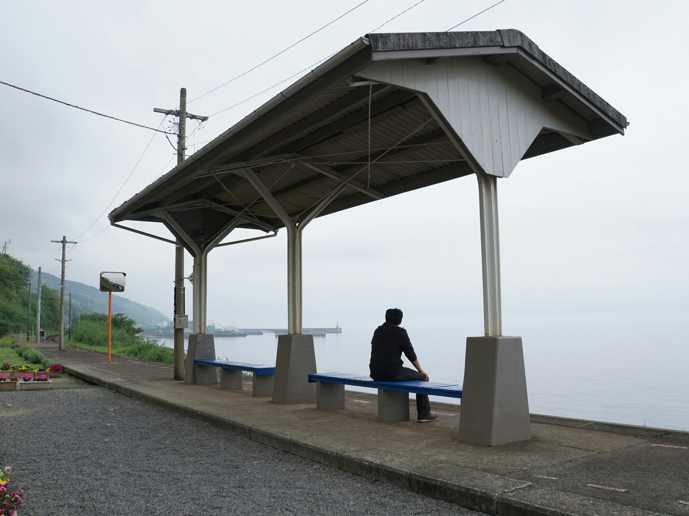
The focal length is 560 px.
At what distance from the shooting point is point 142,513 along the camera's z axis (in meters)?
3.88

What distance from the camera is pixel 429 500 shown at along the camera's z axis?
4.04 metres

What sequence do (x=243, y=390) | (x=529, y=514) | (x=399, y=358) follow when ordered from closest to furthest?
(x=529, y=514)
(x=399, y=358)
(x=243, y=390)

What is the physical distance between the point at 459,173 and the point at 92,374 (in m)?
11.1

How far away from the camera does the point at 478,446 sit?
5.40 m

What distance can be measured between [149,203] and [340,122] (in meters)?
5.42

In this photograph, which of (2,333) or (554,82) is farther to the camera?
(2,333)

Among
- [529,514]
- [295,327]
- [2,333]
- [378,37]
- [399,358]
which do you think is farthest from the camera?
[2,333]

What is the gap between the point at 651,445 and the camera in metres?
5.26

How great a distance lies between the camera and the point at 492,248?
588cm

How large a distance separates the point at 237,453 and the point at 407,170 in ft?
15.8

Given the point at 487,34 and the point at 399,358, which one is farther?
the point at 399,358

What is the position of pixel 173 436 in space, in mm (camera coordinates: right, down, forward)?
(-2061, 2159, 6758)

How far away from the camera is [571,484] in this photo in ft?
13.0

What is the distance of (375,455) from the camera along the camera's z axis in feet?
16.2

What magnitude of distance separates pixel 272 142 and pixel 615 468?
224 inches

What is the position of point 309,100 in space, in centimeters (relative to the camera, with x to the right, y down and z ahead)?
(-35, -162, 576)

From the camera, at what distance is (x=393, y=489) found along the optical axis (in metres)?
4.34

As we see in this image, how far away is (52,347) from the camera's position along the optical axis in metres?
36.0

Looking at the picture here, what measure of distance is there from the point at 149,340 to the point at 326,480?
30.3 meters

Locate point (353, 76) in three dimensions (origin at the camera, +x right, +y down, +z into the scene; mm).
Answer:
(88, -1715, 5274)

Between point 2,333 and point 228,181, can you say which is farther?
point 2,333

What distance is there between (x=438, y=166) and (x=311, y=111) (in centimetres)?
225
